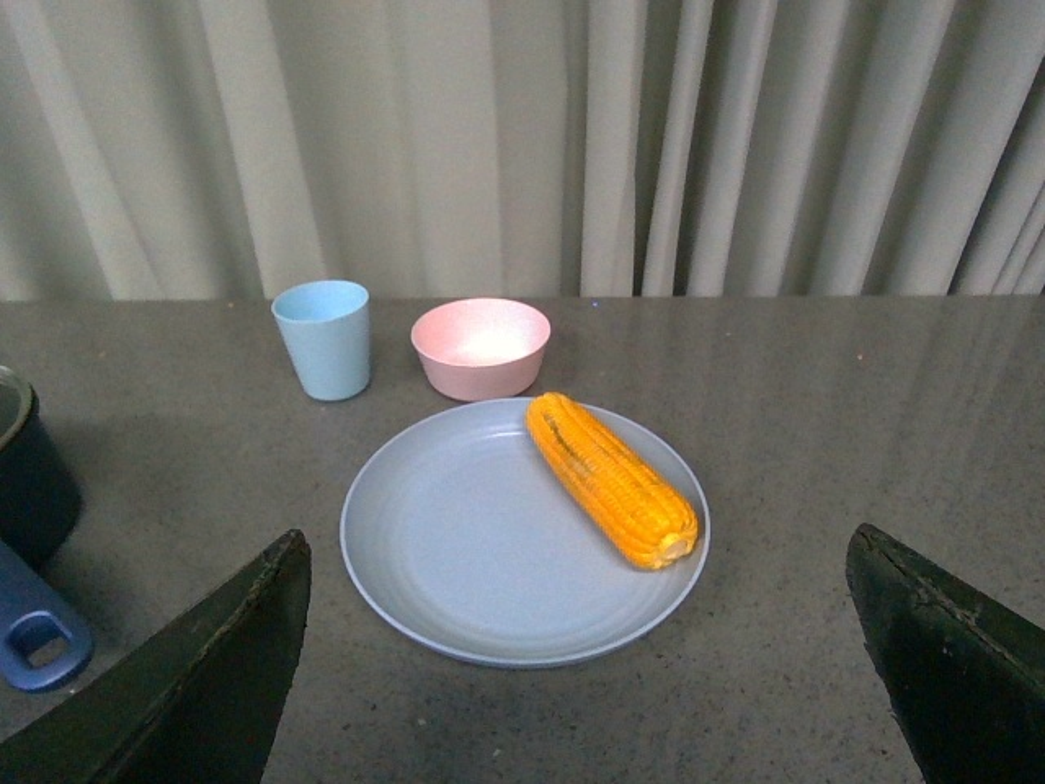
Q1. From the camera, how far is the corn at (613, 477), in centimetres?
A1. Around 39.9 centimetres

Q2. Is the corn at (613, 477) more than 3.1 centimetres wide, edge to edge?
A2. Yes

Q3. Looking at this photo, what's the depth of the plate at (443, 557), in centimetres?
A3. Around 40.0 centimetres

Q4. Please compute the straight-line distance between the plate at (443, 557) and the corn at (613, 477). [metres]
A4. Around 0.115 metres

